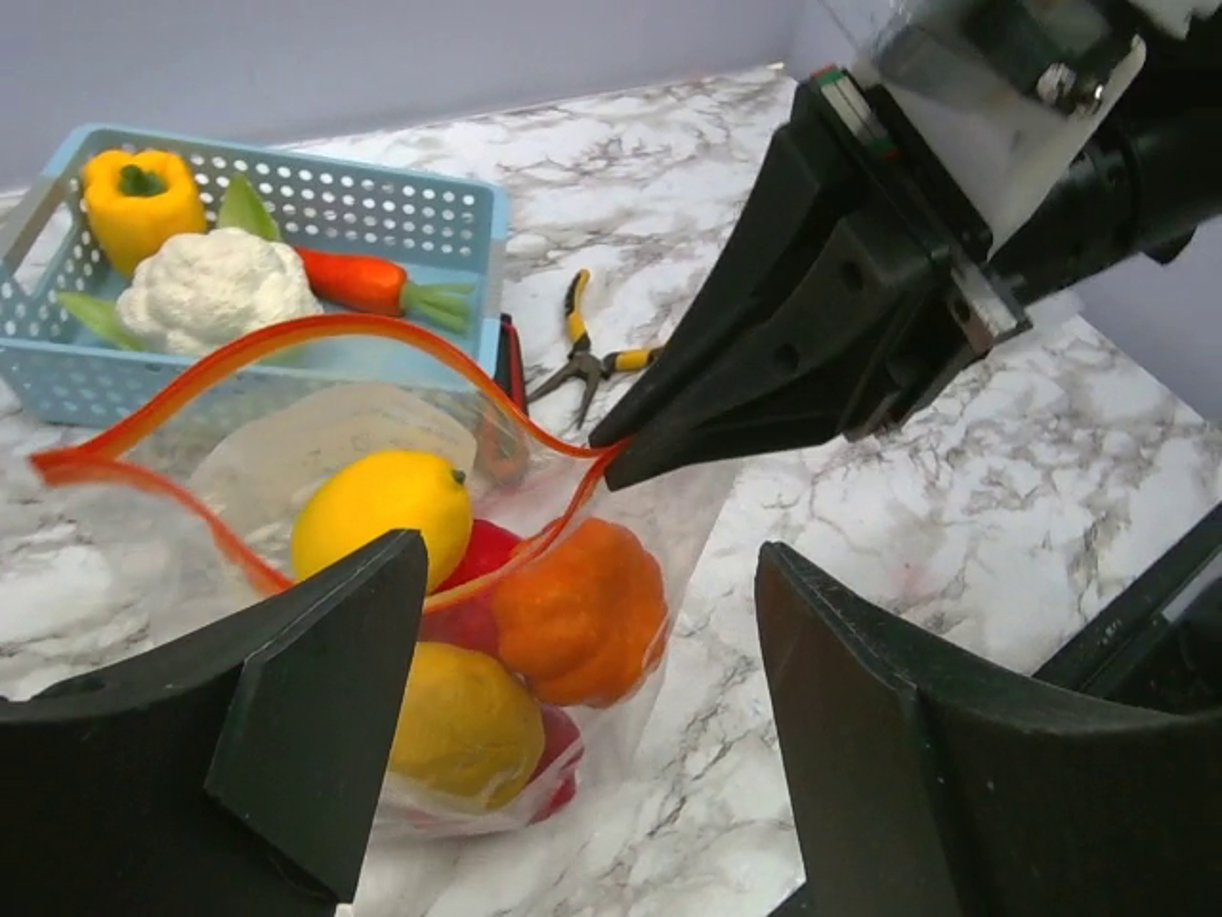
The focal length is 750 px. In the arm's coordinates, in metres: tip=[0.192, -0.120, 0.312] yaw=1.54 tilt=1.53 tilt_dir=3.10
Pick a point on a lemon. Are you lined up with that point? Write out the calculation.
Lemon: at (468, 736)
Going straight down, the gripper lands at: (500, 827)
Offset right in the picture ≈ -0.019 m
Offset up in the picture ≈ 0.016 m
Picture right, in the arm's axes = (cos(yaw), sin(yaw)) = (cos(1.54), sin(1.54)) = (0.031, 1.000)
Picture up, in the arm's axes = (-sin(yaw), cos(yaw)) = (-1.000, 0.031)
Move = offset right × picture right + offset up × picture up = -0.019 × (0.031, 1.000) + 0.016 × (-1.000, 0.031) = (-0.017, -0.019) m
Goal = tip + move = (0.192, -0.120) + (-0.017, -0.019) = (0.175, -0.139) m
Length of the move = √((-0.017)² + (-0.019)²) = 0.025 m
Lined up (within 0.02 m)? 0.025 ≥ 0.02, so no
